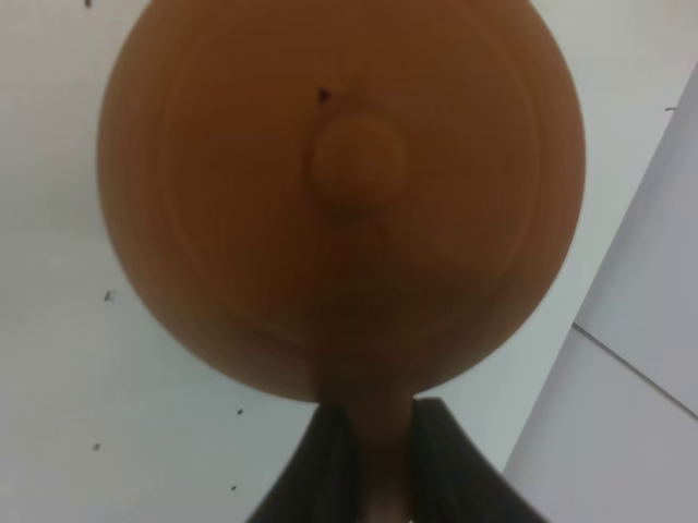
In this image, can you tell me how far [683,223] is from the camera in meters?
0.452

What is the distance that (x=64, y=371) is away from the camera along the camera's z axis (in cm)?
26.0

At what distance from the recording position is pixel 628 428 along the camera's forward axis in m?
0.490

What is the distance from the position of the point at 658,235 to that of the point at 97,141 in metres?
0.391

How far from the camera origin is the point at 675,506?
45.8 cm

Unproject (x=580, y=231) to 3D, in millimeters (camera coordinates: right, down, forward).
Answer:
(155, -21, 453)

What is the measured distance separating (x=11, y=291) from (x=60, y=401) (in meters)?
0.058

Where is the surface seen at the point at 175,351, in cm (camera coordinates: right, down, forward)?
(-7.6, 3.9, 28.8)

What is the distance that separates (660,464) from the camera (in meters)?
0.468

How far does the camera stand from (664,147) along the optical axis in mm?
457

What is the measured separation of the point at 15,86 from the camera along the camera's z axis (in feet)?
0.644

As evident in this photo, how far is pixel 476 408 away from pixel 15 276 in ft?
1.161

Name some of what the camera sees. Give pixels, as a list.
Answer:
- teapot (344,196)

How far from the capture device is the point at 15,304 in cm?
23.3

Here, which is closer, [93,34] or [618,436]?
[93,34]

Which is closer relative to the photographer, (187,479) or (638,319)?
(187,479)

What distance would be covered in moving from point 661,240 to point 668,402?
0.369 feet

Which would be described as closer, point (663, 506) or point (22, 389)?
point (22, 389)
